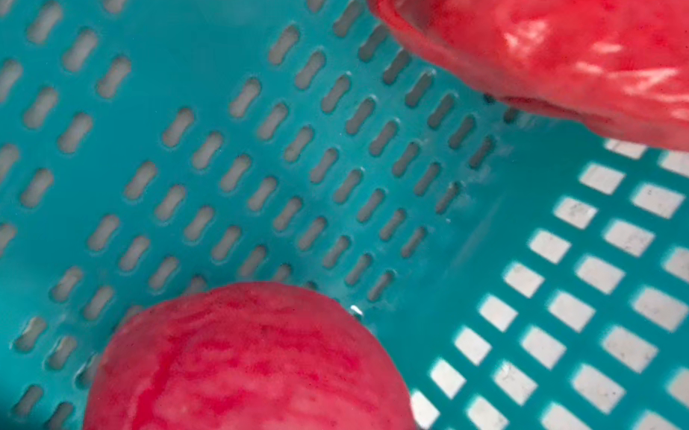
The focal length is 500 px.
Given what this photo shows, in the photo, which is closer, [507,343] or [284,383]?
[284,383]

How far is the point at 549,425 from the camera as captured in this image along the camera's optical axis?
5.03 inches

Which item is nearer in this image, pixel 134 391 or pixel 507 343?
pixel 134 391

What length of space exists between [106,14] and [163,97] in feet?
0.069

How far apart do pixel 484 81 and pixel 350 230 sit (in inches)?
2.10

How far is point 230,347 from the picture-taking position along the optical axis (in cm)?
8.8

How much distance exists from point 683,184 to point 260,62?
0.327 ft

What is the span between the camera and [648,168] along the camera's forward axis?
13.6 centimetres

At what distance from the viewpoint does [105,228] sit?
114 millimetres

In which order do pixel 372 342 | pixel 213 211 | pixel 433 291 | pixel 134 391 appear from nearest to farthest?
pixel 134 391 → pixel 372 342 → pixel 213 211 → pixel 433 291

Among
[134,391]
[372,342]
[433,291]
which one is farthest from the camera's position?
[433,291]

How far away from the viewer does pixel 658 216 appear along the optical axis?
0.131 m

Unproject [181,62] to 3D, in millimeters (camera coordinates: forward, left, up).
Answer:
(110, 38, 33)

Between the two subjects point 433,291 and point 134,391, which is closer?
point 134,391

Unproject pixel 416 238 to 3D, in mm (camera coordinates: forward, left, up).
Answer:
(151, -19, -6)

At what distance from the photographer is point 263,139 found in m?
0.124

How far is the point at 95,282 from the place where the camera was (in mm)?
117

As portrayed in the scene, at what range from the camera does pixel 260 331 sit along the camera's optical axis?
9.2 cm

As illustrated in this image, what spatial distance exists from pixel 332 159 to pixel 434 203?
33 mm

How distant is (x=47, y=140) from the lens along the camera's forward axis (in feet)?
0.337

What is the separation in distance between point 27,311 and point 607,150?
0.151 meters

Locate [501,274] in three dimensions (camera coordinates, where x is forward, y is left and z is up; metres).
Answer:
(0.146, -0.040, -0.014)

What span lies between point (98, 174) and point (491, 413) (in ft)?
0.370
